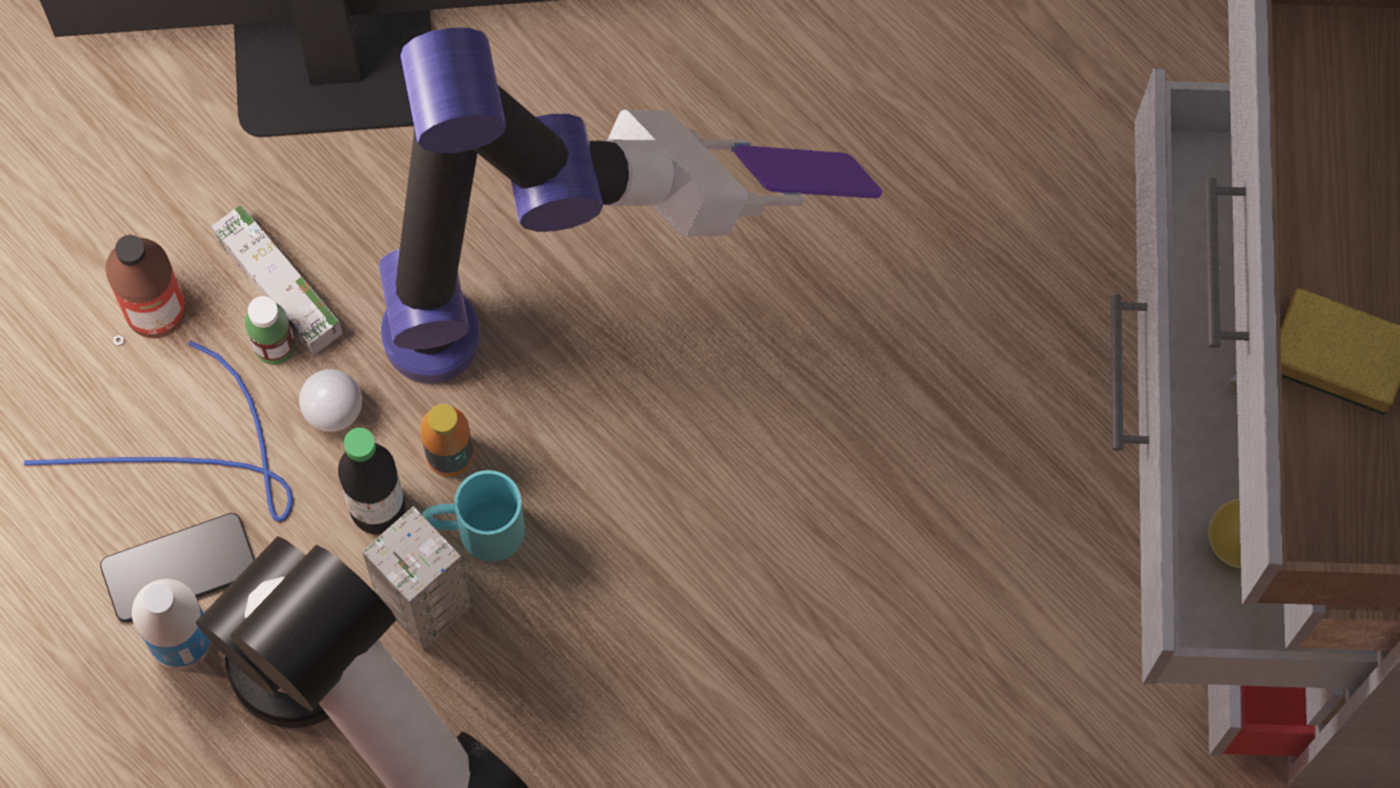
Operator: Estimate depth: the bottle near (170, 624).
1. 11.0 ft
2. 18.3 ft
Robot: 1
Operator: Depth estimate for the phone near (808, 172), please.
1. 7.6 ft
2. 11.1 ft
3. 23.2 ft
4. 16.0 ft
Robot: 2
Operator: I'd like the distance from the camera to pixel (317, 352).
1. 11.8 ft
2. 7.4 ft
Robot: 1
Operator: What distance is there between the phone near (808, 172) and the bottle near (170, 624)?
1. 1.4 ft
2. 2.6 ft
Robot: 2
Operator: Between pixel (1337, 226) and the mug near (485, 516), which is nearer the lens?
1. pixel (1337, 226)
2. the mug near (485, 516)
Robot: 1
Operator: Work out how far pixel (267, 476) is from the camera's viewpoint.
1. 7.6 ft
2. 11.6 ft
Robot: 2
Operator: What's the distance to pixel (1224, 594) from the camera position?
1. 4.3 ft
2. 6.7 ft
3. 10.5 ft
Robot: 3
